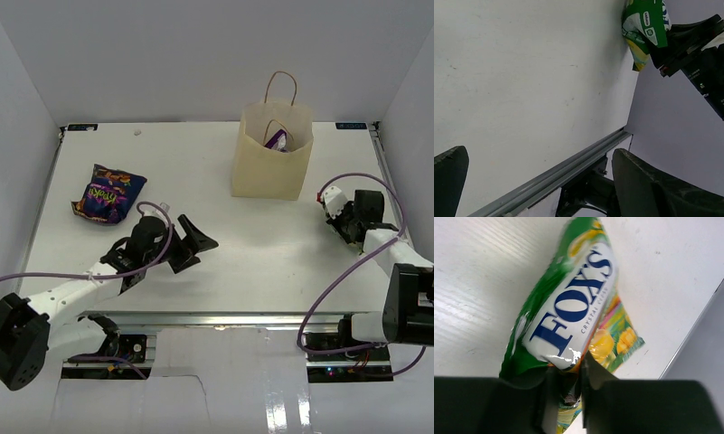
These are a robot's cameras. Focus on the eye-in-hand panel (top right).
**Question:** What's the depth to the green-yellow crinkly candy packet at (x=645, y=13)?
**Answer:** I'd estimate 17.3 inches.

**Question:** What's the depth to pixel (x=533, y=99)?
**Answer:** I'd estimate 12.2 inches.

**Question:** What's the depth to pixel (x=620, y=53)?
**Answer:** I'd estimate 20.6 inches.

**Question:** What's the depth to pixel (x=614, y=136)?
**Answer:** I'd estimate 27.8 inches.

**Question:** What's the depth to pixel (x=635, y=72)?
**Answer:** I'd estimate 25.8 inches.

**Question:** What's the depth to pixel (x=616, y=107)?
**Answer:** I'd estimate 23.4 inches.

